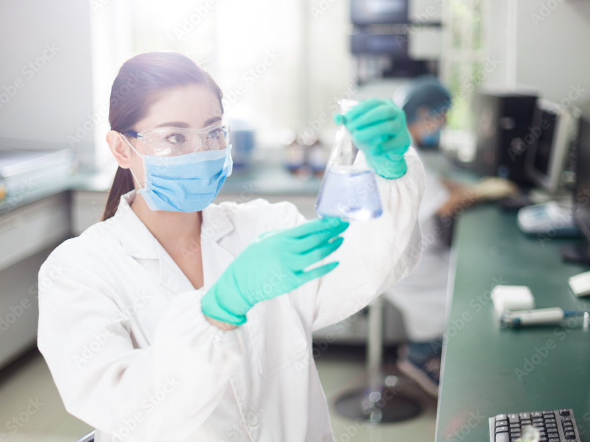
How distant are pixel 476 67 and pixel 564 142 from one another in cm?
127

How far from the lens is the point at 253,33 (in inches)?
144

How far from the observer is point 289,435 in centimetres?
124

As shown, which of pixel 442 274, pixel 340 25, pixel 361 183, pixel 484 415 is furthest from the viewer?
pixel 340 25

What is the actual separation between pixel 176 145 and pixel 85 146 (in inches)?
105

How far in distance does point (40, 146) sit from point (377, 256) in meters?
2.88

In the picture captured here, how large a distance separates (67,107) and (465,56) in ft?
7.88

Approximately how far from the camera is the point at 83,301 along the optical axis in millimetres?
1010

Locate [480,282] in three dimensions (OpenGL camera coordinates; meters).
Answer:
(0.63, -0.21, -2.13)

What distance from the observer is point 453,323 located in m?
1.78

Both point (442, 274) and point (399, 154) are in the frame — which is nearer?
point (399, 154)

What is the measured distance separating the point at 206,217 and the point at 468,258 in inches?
55.2

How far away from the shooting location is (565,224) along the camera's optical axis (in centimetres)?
267

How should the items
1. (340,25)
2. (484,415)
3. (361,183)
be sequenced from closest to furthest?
(361,183)
(484,415)
(340,25)

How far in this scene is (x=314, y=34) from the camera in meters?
3.67

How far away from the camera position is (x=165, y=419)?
91 centimetres

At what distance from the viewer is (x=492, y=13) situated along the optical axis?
12.3 ft

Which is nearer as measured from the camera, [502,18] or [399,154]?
[399,154]

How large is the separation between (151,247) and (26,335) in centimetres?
154

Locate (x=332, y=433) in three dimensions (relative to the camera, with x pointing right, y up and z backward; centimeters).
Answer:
(8, -46, -137)

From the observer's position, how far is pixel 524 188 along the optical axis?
3.39 m

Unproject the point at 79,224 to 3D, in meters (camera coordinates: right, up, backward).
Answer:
(-1.13, -0.02, -3.24)

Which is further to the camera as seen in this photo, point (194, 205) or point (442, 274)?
point (442, 274)
